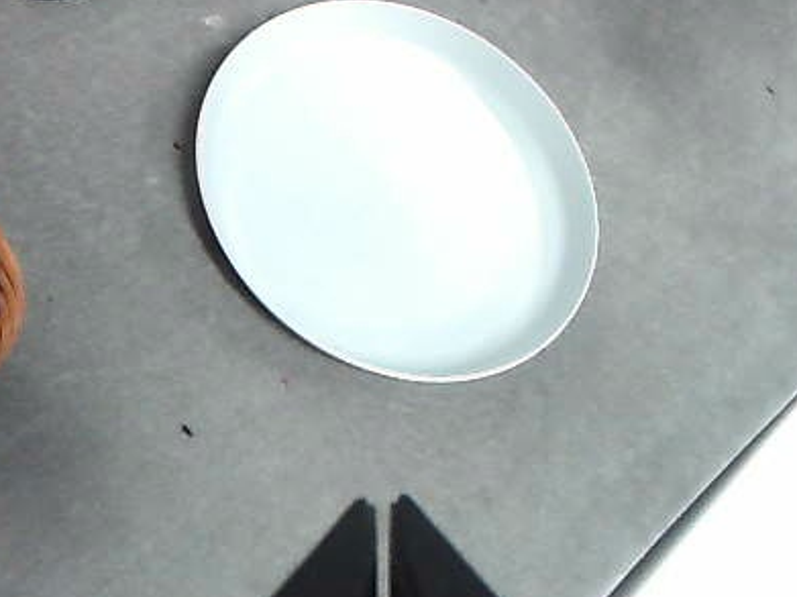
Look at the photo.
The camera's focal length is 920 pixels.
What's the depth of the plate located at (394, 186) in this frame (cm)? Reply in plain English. Measured from the camera, the plate located at (394, 186) is 41.9 centimeters away.
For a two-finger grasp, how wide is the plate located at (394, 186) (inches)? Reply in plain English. The plate located at (394, 186) measures 7.4 inches across.
